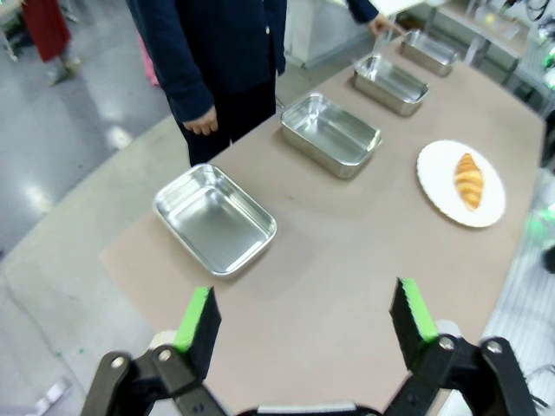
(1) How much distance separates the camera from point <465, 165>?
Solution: 1.9 ft
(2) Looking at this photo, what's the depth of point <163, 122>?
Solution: 6.1 ft
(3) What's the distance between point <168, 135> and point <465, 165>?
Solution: 5.4 ft
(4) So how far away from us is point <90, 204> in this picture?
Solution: 5.0 ft
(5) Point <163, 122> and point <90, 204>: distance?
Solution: 2.3 ft
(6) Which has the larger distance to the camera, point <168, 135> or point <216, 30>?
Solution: point <168, 135>
